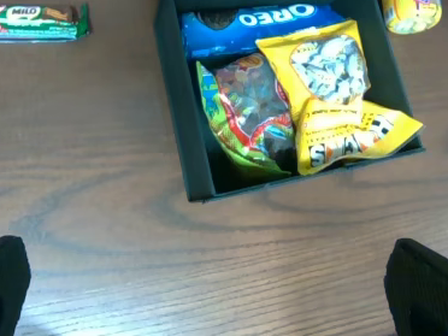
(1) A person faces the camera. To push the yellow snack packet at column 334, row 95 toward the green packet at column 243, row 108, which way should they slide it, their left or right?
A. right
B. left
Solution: A
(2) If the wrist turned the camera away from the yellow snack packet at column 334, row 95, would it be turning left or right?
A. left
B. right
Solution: A
